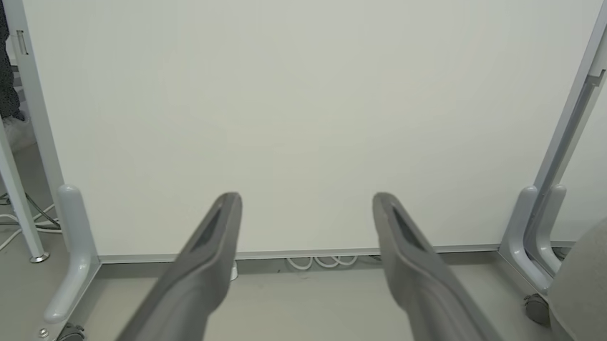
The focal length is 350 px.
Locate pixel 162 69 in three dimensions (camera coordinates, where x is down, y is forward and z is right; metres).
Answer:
(-0.163, 0.576, -0.228)

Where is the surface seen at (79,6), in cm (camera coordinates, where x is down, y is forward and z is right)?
(-24.3, 52.4, -33.1)

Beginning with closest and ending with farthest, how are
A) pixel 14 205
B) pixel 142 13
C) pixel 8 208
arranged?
pixel 142 13 → pixel 14 205 → pixel 8 208

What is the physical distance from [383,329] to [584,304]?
1.135 feet

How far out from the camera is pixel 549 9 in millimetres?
593

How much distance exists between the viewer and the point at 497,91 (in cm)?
65.1

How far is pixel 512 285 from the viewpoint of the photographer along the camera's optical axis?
0.813 meters

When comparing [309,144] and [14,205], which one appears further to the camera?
[14,205]

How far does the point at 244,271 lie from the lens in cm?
81.9

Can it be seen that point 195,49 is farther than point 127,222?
No

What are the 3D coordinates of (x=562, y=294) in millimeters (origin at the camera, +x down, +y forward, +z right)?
(214, 578, 447)

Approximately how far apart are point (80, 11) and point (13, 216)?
707 millimetres

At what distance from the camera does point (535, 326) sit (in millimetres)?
706

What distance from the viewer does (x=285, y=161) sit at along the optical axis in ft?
2.201

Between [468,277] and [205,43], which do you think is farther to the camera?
[468,277]

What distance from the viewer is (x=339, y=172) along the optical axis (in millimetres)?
693

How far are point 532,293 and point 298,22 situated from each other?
797mm

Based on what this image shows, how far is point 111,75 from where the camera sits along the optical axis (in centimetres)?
57.1

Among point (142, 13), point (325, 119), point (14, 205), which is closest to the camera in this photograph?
point (142, 13)

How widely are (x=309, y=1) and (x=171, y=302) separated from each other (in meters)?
0.564

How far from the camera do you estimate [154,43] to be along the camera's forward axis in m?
0.557

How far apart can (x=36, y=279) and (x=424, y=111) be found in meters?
0.881

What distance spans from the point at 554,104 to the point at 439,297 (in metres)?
0.784
